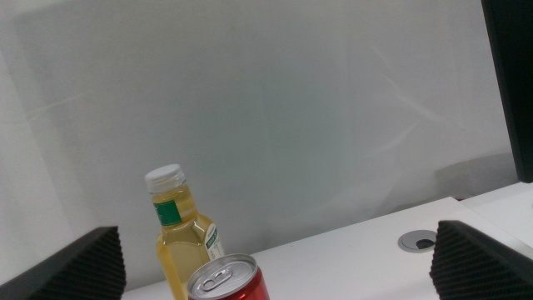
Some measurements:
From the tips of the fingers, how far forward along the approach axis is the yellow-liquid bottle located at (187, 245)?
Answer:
0.244m.
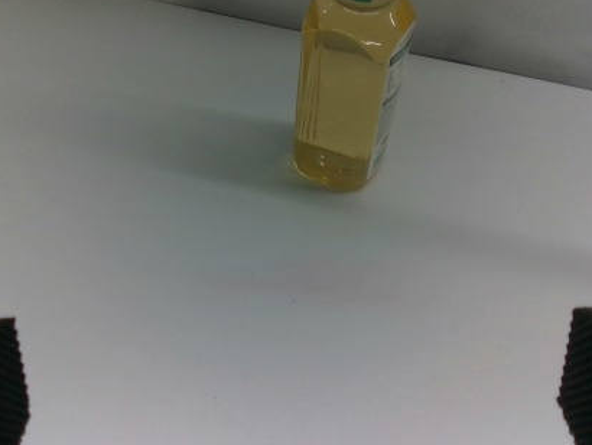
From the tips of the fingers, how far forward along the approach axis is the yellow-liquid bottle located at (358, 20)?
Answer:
0.272m.
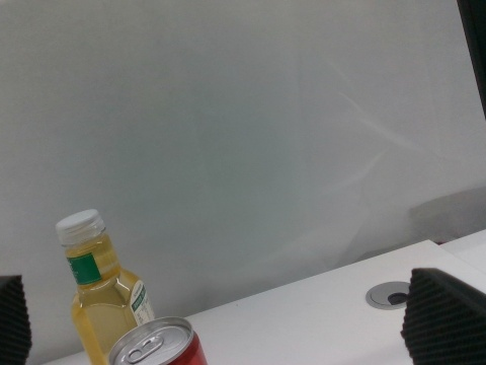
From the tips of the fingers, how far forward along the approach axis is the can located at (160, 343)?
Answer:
0.125m.
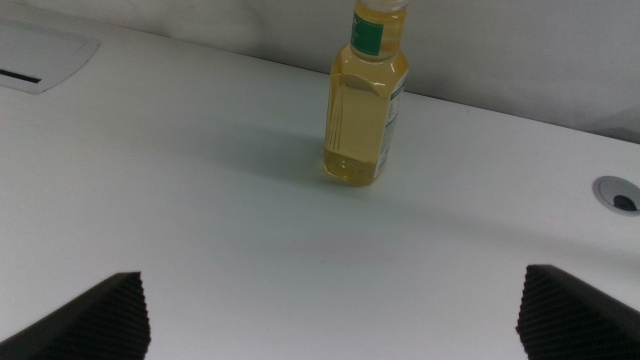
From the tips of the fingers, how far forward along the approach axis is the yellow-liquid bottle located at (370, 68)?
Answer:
0.269m.
